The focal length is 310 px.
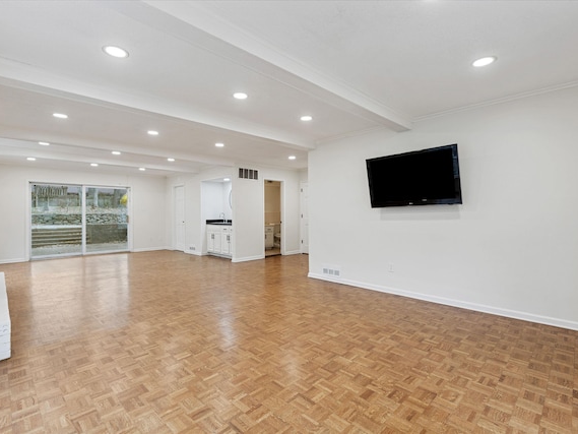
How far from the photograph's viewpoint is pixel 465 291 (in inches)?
152

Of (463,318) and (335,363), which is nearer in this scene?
(335,363)

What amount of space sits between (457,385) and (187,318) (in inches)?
105

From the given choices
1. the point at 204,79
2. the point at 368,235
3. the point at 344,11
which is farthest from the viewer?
the point at 368,235

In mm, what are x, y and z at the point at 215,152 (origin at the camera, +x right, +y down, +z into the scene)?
(-1502, -1309, 6299)

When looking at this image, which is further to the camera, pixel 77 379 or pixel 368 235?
pixel 368 235

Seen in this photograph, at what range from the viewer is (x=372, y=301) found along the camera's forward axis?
4.15m

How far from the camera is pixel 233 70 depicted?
266 cm

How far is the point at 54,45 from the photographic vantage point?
7.31 feet

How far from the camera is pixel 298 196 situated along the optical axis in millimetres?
8737

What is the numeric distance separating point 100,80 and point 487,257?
4501 mm

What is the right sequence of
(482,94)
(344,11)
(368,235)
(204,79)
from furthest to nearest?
(368,235) → (482,94) → (204,79) → (344,11)

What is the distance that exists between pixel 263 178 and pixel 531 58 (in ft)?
19.8

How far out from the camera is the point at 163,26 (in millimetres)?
1842

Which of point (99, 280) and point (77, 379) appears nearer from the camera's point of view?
point (77, 379)

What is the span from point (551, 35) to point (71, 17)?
3234mm

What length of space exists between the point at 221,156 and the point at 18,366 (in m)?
4.99

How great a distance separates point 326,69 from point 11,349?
3.69 metres

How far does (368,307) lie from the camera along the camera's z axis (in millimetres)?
3890

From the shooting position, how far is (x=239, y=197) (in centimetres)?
753

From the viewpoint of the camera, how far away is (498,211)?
3.59m

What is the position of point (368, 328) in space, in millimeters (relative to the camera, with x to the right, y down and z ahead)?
(805, 1141, 3193)

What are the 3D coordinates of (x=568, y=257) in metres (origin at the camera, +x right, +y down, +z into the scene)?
(2.80, 0.41, 3.20)
